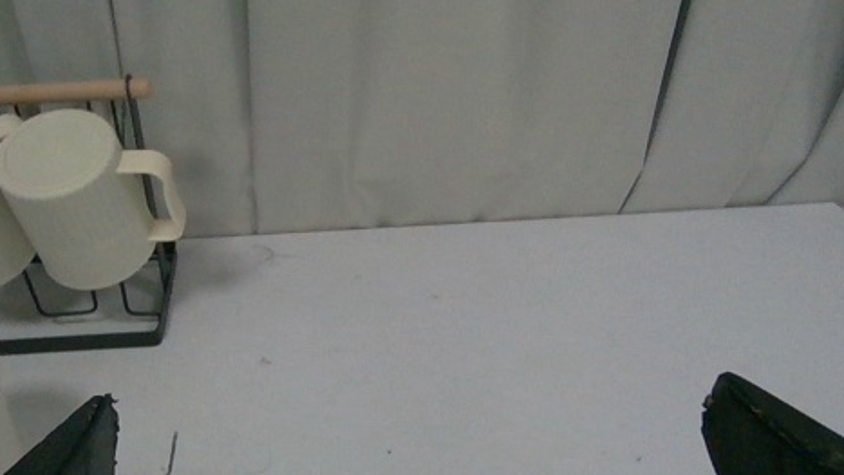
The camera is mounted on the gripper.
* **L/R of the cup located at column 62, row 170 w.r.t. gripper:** left
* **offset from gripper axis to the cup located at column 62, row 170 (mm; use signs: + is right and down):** (-162, 108)
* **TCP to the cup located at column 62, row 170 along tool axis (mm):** 310
